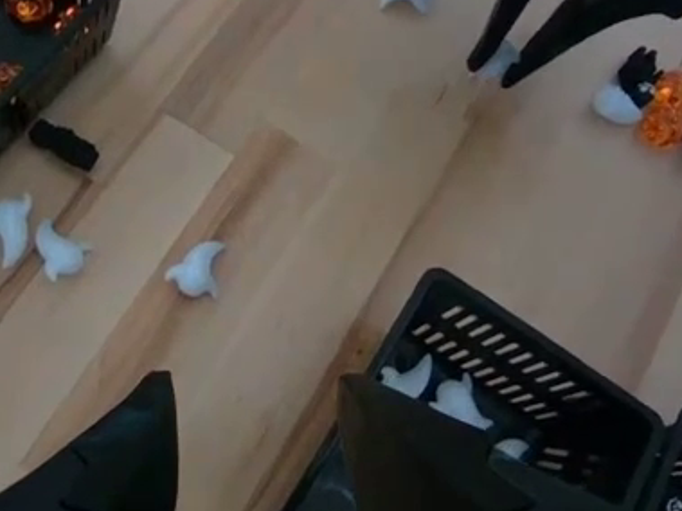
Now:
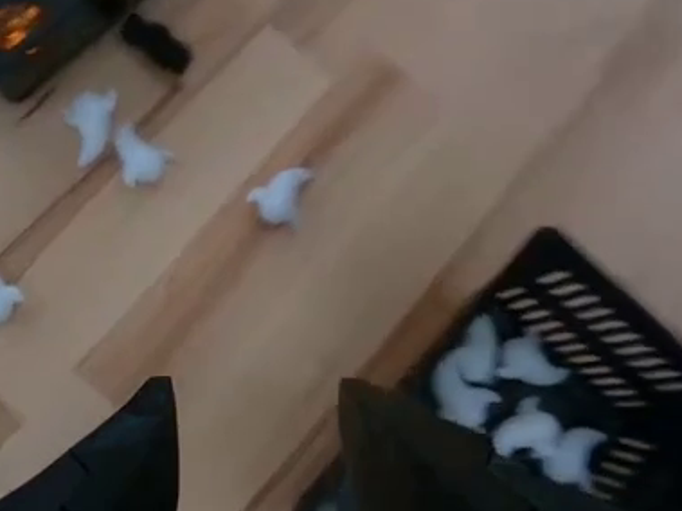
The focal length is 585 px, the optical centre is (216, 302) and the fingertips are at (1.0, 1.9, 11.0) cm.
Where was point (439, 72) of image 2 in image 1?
[328, 138]
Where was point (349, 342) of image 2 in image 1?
[283, 396]
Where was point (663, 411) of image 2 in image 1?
[572, 418]
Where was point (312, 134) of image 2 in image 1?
[219, 208]
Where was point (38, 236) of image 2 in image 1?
out of view
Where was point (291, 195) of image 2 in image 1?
[207, 267]
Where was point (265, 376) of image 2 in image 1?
[206, 443]
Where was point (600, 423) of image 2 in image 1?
[522, 435]
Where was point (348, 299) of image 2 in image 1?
[274, 356]
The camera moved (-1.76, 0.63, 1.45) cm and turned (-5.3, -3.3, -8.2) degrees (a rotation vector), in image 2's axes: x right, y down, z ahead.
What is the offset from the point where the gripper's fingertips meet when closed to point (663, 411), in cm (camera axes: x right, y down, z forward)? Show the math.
Match in image 1: (572, 418)
Lens distortion: small
Without the rotation = (572, 418) rotated by (5.3, 3.3, 8.2) degrees = (596, 419)
Shift in x = 596 − 663 = -67 px
Pixels from centre = 596 − 216 = 380 px
Depth = (focal length × move right − pixels from centre × move ahead) ÷ shift = (585 × (-1.76) − 380 × 1.45) ÷ (-67) = (-1029.6 − 551) ÷ (-67) = -1580.6 ÷ (-67) = 23.6 cm
Right of the camera ≈ 18.3 cm
Down from the camera ≈ 4.5 cm
From the fingertips = (right, down, depth) − fingertips = (18.3, 4.5, 23.6) − (1.0, 1.9, 11.0) = (17.3, 2.6, 12.6) cm
Between the fingers? no
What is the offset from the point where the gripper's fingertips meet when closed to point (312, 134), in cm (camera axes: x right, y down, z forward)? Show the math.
Match in image 1: (219, 208)
Lens distortion: small
Without the rotation = (219, 208) rotated by (5.3, 3.3, 8.2) degrees = (271, 155)
Shift in x = 271 − 312 = -41 px
Pixels from centre = 271 − 216 = 55 px
Depth = (focal length × move right − pixels from centre × move ahead) ÷ shift = (585 × (-1.76) − 55 × 1.45) ÷ (-41) = (-1029.6 − 79.75) ÷ (-41) = -1109.35 ÷ (-41) = 27.1 cm
Right of the camera = (x − centre x) × depth ÷ focal length = (312 − 216) × 27.1 ÷ 585 = 4.4 cm
Down from the camera = (y − centre y) × depth ÷ focal length = (134 − 302) × 27.1 ÷ 585 = -7.8 cm
From the fingertips = (right, down, depth) − fingertips = (4.4, -7.8, 27.1) − (1.0, 1.9, 11.0) = (3.4, -9.7, 16.1) cm
Between the fingers? no
